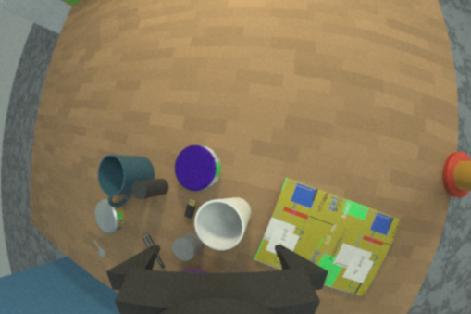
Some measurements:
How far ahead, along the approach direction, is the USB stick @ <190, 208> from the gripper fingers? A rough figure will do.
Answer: 23 centimetres
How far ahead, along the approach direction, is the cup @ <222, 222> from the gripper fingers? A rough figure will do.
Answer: 19 centimetres
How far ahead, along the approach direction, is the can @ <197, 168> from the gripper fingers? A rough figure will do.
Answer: 22 centimetres
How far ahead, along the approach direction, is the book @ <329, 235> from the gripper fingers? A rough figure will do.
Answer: 13 centimetres
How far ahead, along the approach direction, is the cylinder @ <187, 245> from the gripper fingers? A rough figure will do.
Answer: 17 centimetres
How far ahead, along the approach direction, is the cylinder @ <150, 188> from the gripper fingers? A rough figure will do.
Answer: 21 centimetres
